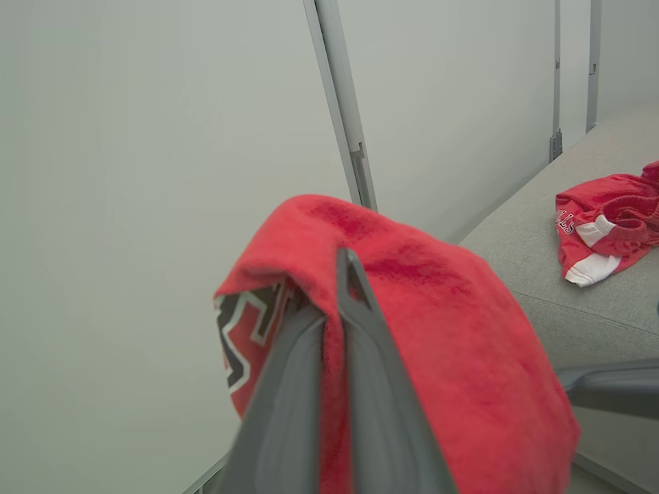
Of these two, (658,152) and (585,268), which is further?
(658,152)

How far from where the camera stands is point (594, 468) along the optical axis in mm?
434

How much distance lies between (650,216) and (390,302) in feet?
1.528

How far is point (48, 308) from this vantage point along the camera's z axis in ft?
1.407

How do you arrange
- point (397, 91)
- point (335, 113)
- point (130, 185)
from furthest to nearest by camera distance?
point (397, 91)
point (335, 113)
point (130, 185)

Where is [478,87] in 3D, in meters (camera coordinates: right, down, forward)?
(0.440, -0.473, 0.949)

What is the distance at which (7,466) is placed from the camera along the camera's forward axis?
1.419ft

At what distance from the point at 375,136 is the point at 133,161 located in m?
0.482

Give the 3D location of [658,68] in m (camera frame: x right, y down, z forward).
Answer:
(1.131, -0.611, 1.032)

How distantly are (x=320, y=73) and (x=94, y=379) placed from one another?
61.7 cm

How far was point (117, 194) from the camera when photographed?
450mm

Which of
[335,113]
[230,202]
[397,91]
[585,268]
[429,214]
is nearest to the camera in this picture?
[585,268]

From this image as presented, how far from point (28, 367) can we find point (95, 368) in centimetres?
7.7

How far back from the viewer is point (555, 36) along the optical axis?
3.997 ft

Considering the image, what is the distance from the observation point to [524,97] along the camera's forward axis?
3.770 feet

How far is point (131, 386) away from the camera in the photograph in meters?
0.515

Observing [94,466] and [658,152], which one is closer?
[94,466]

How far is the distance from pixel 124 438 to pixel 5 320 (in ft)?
0.829

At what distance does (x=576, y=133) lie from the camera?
1.370m

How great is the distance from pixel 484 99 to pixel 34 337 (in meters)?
1.168

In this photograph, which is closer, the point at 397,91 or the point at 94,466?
the point at 94,466

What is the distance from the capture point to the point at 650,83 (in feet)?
3.514

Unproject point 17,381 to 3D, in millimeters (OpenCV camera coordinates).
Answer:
(-395, 172, 423)
